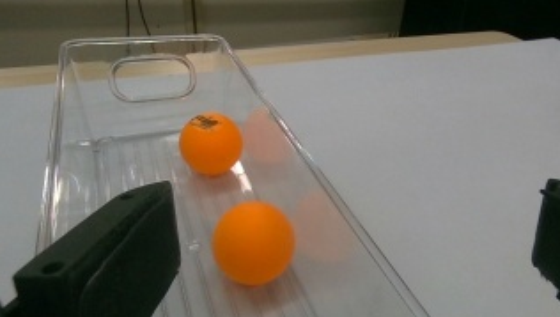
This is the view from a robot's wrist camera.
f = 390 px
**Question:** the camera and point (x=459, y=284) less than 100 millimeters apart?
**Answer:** No.

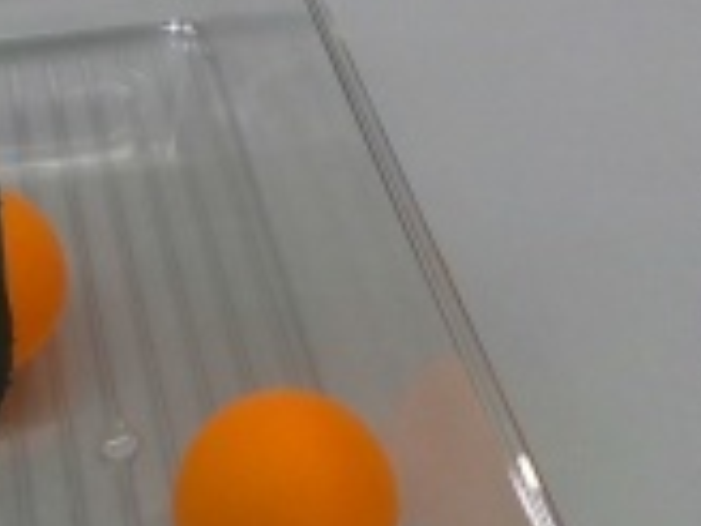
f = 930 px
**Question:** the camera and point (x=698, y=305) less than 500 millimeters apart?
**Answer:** Yes.

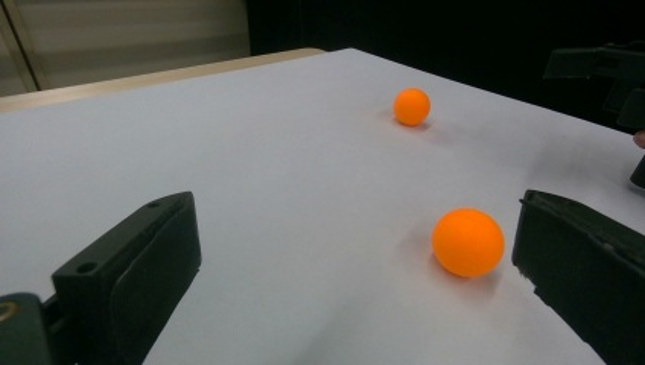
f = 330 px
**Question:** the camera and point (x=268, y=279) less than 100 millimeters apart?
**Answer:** No.

